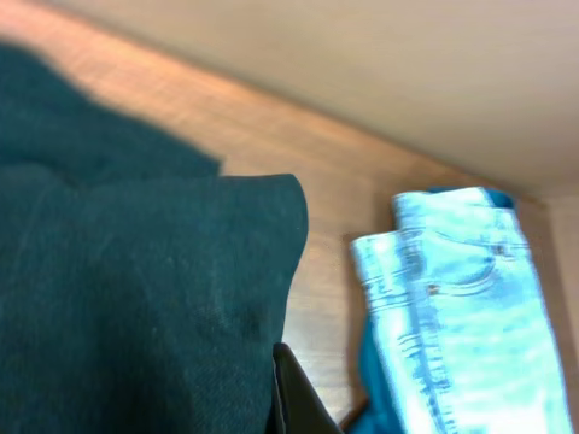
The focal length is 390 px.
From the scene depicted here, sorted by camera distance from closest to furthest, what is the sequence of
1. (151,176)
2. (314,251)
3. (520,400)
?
(151,176) → (314,251) → (520,400)

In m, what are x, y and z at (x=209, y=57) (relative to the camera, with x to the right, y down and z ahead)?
(-0.062, -0.123, 0.297)

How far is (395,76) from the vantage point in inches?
12.44

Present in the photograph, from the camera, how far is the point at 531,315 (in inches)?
15.87

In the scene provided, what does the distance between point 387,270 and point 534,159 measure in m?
0.27

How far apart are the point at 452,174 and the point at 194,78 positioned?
13.31 inches

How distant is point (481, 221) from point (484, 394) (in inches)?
6.41

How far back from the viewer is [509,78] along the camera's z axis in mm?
317

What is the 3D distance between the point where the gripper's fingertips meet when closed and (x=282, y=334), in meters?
0.20

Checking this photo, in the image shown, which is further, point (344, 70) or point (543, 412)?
point (543, 412)

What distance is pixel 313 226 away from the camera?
336mm

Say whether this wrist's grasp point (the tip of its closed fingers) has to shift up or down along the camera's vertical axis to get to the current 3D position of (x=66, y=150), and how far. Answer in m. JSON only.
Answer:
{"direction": "up", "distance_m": 0.073}

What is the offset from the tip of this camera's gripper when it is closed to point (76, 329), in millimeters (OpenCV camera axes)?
(-96, 19, 86)

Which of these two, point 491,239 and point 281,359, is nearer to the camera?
point 281,359

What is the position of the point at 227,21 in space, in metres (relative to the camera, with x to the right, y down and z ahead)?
(-0.042, -0.131, 0.259)

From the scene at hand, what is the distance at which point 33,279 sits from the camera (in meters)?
0.18

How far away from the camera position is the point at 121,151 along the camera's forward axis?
0.772 ft

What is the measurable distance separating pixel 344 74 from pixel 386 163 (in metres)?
0.13

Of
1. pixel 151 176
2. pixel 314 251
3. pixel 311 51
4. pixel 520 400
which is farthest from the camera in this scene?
pixel 520 400

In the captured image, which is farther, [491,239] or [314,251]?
[491,239]

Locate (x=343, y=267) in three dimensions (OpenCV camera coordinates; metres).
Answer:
(0.046, 0.044, 0.346)

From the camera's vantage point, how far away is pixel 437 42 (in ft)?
0.91

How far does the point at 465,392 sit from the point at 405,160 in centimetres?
23.5

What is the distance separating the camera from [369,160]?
1.321 ft

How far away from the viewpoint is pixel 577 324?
586mm

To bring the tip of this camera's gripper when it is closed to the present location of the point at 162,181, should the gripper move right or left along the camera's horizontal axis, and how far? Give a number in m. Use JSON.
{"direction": "left", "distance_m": 0.073}

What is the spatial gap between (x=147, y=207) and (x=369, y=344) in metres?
0.21
